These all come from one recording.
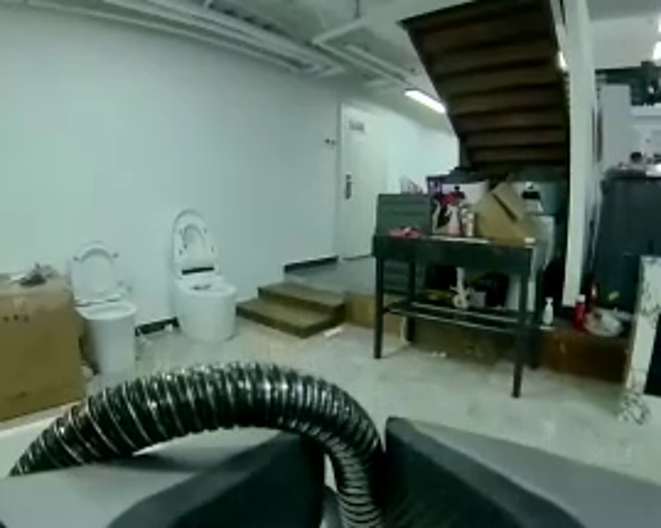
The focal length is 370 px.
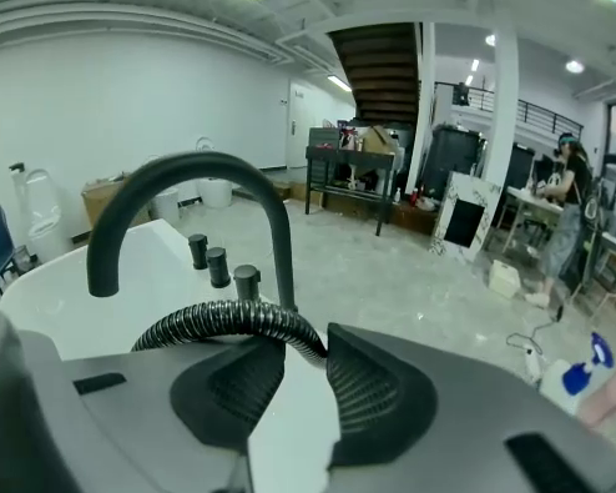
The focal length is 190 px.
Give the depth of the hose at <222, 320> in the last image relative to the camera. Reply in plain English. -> I'd estimate 0.07 metres.
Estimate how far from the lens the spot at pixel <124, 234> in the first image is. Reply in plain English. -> Its depth is about 2.62 metres.
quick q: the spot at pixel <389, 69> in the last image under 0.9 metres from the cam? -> no
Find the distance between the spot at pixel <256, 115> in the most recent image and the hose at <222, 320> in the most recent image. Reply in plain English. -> I get 3.81 metres.
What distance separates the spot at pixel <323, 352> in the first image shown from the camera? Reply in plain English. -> The camera is 2.59 metres from the spot at pixel <323, 352> in the first image shown.
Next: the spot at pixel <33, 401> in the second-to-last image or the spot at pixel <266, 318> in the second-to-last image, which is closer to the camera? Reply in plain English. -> It's the spot at pixel <33, 401> in the second-to-last image.
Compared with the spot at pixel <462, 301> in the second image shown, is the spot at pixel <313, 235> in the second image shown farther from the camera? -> yes
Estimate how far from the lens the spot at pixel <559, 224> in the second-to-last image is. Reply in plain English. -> Around 2.68 metres.
